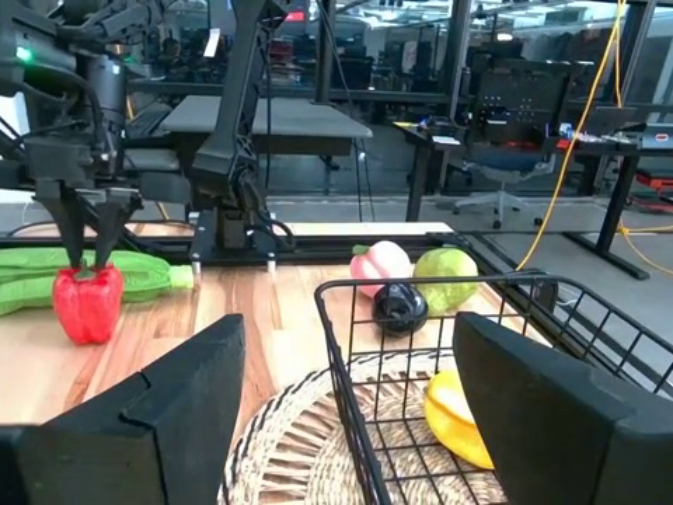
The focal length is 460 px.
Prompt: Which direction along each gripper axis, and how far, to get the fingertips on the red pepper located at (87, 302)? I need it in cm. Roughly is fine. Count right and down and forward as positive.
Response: (-23, 14, 30)

